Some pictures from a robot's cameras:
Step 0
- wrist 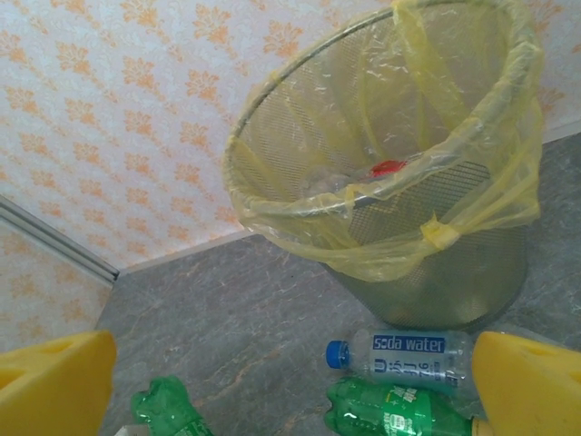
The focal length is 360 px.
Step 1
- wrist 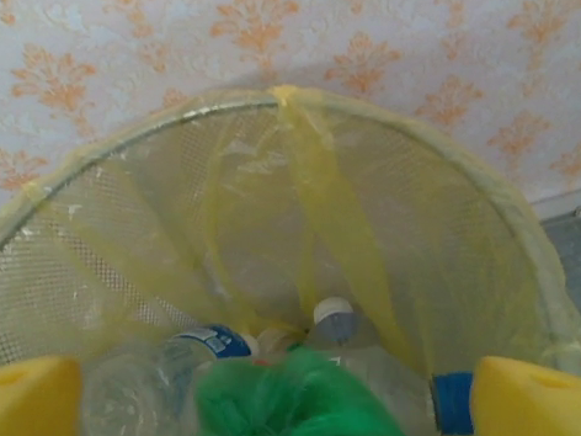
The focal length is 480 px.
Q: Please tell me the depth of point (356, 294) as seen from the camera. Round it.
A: 35 cm.
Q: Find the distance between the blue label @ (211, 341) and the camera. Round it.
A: 35 cm.
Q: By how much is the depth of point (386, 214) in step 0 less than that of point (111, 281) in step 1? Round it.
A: 8 cm.
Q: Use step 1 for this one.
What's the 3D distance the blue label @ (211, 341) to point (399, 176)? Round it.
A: 19 cm.
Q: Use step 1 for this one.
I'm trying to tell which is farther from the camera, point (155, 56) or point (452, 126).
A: Point (452, 126).
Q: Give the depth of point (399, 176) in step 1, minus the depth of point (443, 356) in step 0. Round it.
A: -10 cm.
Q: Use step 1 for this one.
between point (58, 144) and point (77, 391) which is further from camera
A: Point (58, 144).
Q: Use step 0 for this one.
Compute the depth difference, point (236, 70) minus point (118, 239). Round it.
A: -34 cm.
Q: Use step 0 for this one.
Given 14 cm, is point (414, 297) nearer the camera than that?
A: No.
